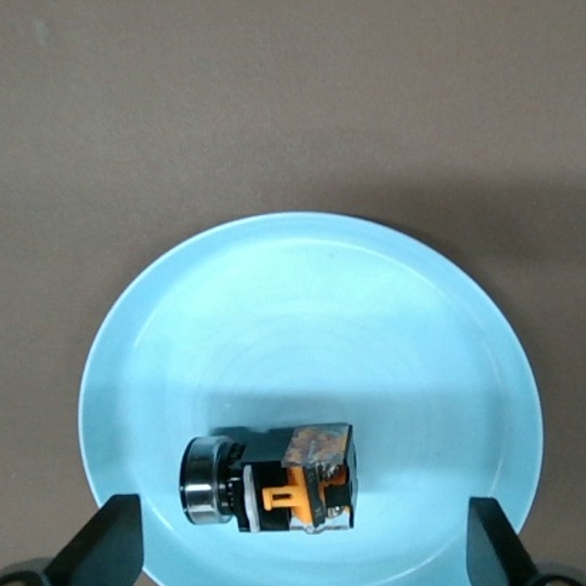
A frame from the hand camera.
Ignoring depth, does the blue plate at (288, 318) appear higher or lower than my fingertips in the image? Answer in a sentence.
The blue plate at (288, 318) is higher in the image.
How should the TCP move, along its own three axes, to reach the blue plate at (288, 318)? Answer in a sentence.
It's 0.4 inches to the left, 2.2 inches up and 2.6 inches forward in the gripper's frame.
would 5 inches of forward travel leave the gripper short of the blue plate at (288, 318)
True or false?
False.
